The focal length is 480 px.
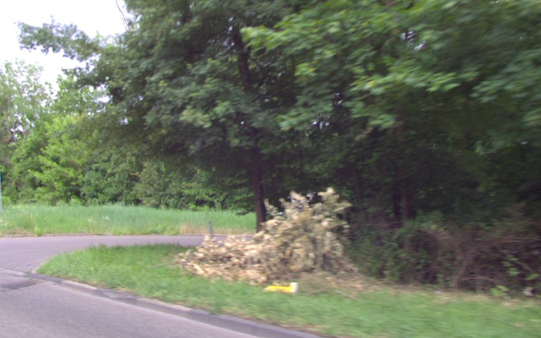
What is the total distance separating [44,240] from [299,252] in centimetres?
1161

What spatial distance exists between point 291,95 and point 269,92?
50cm

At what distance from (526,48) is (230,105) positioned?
4206mm

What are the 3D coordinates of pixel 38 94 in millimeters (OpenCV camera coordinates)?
(-28581, -8925, 56539)

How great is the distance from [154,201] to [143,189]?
2256mm

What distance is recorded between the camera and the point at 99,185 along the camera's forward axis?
124 ft

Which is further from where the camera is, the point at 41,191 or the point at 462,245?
the point at 41,191

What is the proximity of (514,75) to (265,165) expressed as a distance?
201 inches

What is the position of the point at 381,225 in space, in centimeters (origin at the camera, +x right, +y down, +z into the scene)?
(208, 105, 936)

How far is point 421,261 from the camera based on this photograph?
29.6 feet

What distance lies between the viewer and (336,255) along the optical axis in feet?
23.4

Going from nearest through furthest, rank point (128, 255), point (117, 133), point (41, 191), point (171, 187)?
point (128, 255) < point (117, 133) < point (171, 187) < point (41, 191)

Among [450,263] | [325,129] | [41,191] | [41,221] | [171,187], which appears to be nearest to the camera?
[450,263]

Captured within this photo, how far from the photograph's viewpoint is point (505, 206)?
8398mm

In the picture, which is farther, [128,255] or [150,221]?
[150,221]

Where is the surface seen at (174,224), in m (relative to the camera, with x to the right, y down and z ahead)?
(-4.39, 2.45, 21.32)

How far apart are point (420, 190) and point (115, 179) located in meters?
30.9

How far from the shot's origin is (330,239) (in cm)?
717

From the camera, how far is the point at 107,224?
782 inches

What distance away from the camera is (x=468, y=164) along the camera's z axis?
8286mm

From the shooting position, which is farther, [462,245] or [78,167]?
[78,167]

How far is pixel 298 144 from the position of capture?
12420 millimetres

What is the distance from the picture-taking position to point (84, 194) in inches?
1526
